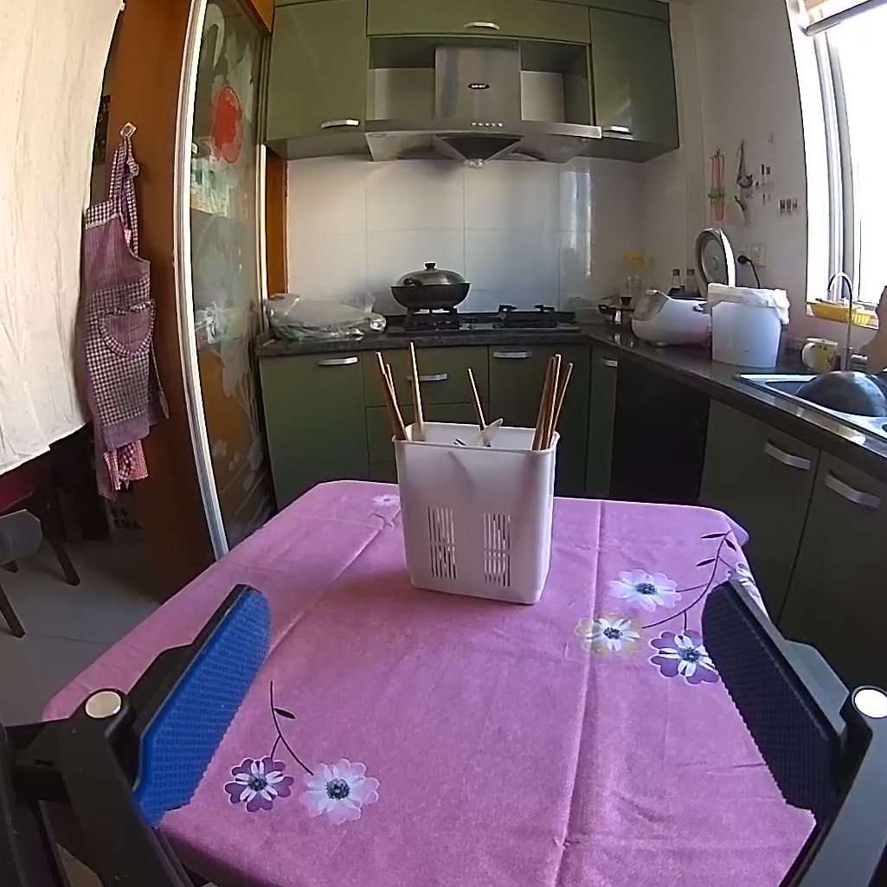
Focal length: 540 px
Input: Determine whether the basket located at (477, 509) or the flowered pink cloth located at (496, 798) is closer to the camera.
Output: the flowered pink cloth
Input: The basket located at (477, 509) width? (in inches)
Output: approx. 5.5 inches
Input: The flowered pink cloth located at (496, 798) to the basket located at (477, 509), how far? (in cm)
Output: approx. 25.4 centimetres
